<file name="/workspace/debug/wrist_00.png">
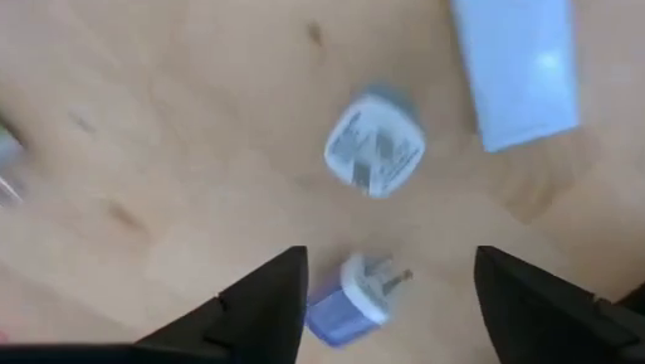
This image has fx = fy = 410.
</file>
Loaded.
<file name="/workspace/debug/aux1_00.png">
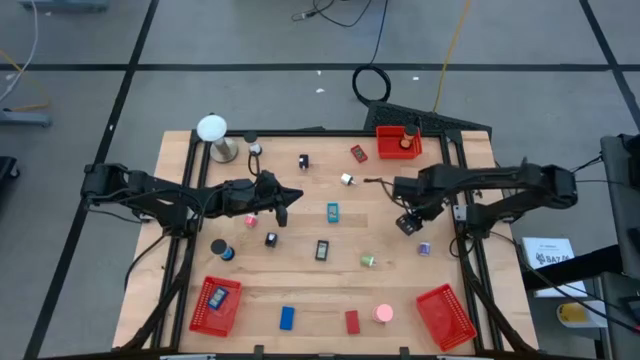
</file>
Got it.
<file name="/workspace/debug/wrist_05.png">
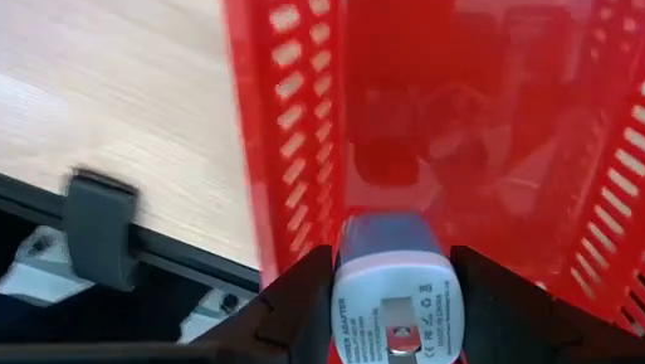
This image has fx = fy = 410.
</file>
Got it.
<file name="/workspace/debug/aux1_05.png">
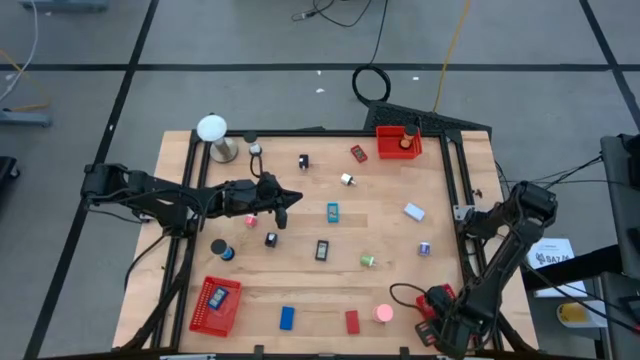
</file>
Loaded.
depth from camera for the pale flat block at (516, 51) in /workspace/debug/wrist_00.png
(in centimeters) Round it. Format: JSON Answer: {"answer_cm": 14}
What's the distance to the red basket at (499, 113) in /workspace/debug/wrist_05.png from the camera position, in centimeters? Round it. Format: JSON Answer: {"answer_cm": 13}
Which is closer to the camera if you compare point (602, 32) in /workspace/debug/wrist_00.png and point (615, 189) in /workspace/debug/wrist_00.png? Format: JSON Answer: {"answer": "point (602, 32) in /workspace/debug/wrist_00.png"}
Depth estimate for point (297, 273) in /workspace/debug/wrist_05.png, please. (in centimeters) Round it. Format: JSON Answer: {"answer_cm": 9}
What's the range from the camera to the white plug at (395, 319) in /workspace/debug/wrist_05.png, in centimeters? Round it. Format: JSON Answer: {"answer_cm": 8}
